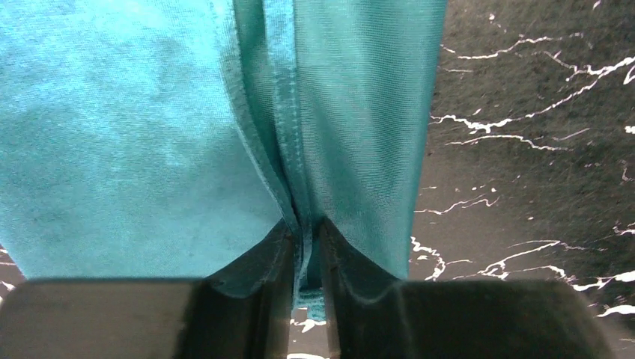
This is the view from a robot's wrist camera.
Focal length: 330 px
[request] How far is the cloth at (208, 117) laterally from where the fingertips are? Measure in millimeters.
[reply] 35 millimeters left, approximately.
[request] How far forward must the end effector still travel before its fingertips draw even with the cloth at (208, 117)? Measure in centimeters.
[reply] Around 1.2 centimeters to go.
